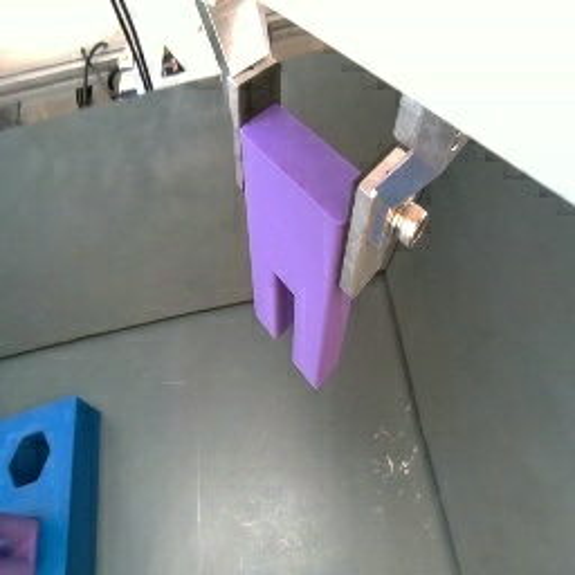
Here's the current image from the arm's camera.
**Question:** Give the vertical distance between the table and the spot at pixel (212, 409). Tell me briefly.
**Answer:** Its height is 0.0 cm.

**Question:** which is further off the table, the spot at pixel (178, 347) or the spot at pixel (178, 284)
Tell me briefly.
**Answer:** The spot at pixel (178, 284) is higher.

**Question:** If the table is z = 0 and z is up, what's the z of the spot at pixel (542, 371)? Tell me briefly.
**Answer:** It's 9.6 cm up.

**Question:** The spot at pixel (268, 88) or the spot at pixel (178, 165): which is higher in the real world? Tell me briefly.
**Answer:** It's the spot at pixel (268, 88).

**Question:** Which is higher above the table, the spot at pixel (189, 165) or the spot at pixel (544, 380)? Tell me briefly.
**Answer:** It's the spot at pixel (189, 165).

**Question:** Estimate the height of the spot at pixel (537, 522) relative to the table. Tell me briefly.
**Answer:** Its height is 6.4 cm.

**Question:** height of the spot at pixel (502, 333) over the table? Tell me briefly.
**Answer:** It's 8.3 cm up.

